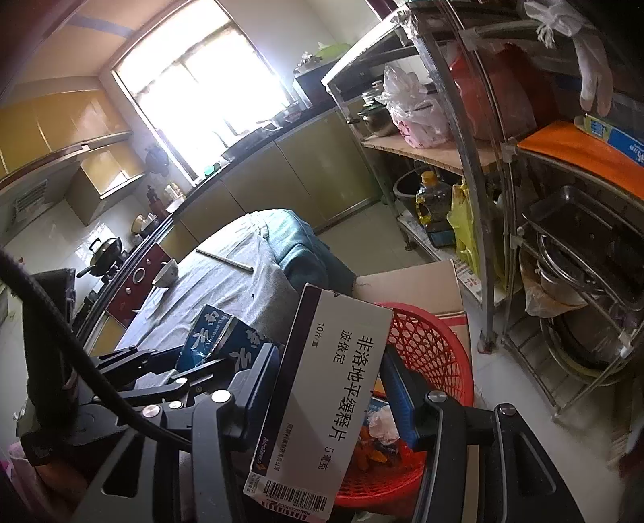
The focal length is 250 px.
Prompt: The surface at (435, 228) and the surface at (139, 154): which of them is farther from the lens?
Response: The surface at (139, 154)

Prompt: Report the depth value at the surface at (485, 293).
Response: About 0.518 m

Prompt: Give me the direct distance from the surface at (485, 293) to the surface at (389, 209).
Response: About 1.119 m

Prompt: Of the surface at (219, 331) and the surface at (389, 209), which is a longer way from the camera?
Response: The surface at (389, 209)

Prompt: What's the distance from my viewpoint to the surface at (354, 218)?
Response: About 1.648 m

